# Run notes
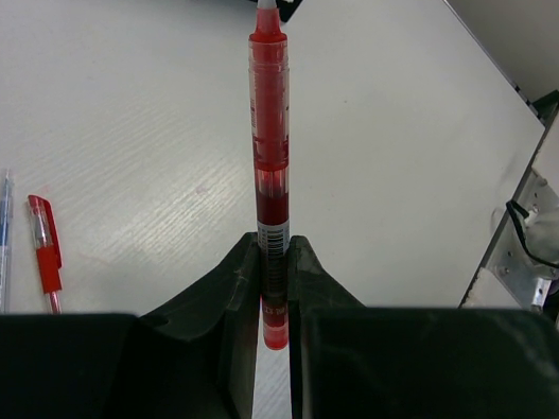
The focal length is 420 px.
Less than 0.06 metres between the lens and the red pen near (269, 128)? no
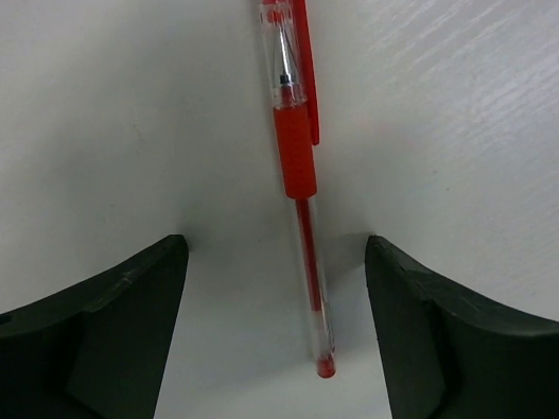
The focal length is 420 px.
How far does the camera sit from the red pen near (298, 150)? approx. 0.13 metres
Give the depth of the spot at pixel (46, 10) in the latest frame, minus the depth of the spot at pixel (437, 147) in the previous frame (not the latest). -0.38 metres
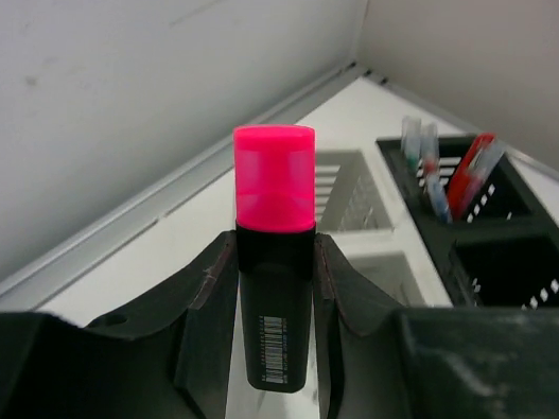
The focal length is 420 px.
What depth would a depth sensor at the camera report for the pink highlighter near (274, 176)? approx. 0.13 metres
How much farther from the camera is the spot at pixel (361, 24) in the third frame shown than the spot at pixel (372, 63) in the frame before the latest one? 0.53 metres
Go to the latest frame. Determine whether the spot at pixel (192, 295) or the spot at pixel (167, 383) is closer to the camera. the spot at pixel (167, 383)
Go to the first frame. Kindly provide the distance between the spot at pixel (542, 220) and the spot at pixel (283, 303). approx. 0.46 metres
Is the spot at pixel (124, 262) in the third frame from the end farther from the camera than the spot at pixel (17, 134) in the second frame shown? yes
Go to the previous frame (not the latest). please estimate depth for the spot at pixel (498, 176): approx. 0.14 metres
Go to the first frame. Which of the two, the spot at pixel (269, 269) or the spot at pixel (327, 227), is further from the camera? the spot at pixel (327, 227)
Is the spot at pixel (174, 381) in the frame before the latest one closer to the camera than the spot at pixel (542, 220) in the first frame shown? yes
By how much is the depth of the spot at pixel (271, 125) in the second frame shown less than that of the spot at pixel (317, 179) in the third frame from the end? 0.27 metres
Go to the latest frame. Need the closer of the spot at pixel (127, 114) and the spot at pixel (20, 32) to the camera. the spot at pixel (20, 32)
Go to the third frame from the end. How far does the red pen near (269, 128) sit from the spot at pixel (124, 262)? approx. 0.22 metres
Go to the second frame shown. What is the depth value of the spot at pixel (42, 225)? approx. 0.15 metres
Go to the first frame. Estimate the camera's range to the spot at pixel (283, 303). approx. 0.14 metres
